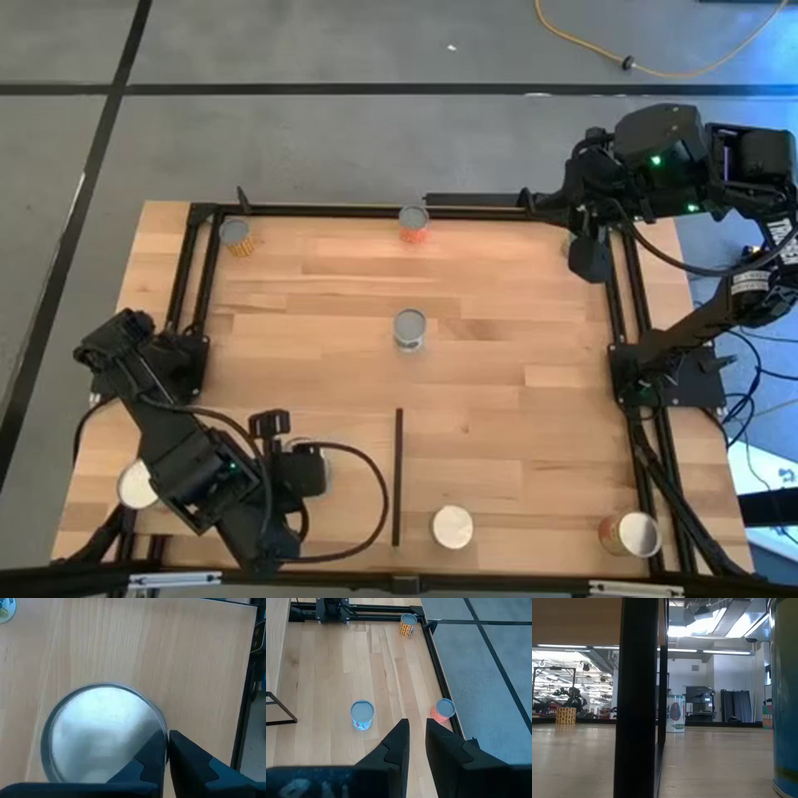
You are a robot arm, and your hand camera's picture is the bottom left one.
Is the silver-topped can at (96,737) on the gripper's right or left side?
Answer:
Left, as far as I can tell.
